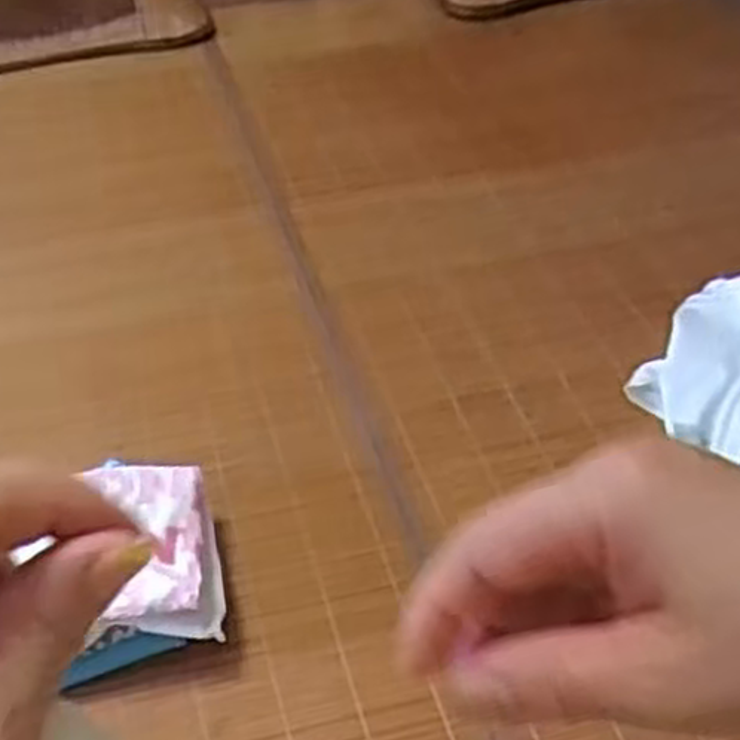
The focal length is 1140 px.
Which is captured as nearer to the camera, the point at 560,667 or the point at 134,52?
the point at 560,667

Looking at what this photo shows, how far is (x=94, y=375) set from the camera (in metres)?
1.16

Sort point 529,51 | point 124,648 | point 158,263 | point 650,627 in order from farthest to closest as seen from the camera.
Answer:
1. point 529,51
2. point 158,263
3. point 124,648
4. point 650,627

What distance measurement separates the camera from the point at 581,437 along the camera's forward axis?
1.08 metres

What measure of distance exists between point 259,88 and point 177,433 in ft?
2.21

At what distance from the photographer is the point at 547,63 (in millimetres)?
1599

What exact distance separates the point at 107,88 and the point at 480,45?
1.733ft

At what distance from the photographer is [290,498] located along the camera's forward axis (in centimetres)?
102.8

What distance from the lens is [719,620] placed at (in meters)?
0.24

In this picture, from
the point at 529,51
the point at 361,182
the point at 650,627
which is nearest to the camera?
the point at 650,627

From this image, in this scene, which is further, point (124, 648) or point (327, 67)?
point (327, 67)

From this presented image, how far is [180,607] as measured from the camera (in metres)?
0.84

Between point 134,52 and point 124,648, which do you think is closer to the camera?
point 124,648

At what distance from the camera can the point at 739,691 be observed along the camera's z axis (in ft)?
0.79

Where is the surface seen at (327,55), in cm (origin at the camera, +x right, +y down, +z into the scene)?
(-6.2, -45.2, 167.2)

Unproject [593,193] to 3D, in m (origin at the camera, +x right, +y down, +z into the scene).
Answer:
(0.263, -0.206, 1.361)

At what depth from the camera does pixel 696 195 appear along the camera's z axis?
4.402 feet

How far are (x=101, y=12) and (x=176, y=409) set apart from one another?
0.82 meters

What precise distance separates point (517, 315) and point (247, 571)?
43.2 cm

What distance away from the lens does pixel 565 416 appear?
3.607 ft

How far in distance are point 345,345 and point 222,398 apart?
14.0 centimetres

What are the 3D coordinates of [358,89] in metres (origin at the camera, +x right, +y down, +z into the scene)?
(-0.016, -0.386, 1.600)

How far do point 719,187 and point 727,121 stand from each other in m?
0.15
